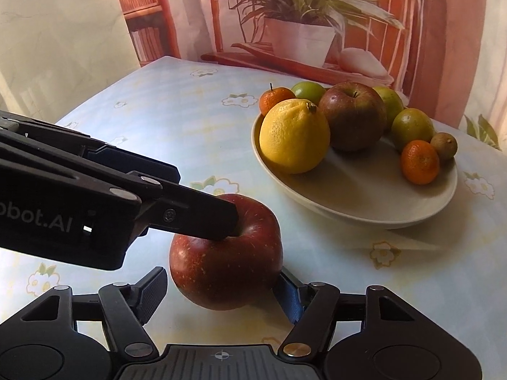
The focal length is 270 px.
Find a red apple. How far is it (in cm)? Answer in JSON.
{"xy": [222, 275], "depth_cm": 10.9}
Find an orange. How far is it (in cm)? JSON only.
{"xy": [420, 158], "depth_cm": 17.2}
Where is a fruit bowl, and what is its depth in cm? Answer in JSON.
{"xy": [364, 188], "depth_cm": 19.7}
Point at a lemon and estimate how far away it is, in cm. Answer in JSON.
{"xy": [296, 135], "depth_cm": 17.8}
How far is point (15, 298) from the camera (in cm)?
18.6
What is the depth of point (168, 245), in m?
0.20
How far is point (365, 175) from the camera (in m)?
0.20
